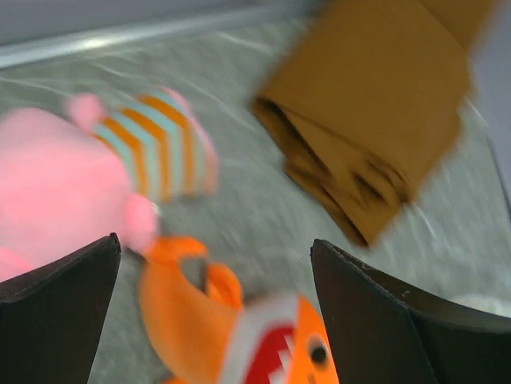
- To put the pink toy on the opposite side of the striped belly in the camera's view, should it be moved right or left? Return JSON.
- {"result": "right"}
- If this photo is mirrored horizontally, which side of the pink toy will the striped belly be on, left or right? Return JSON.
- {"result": "left"}
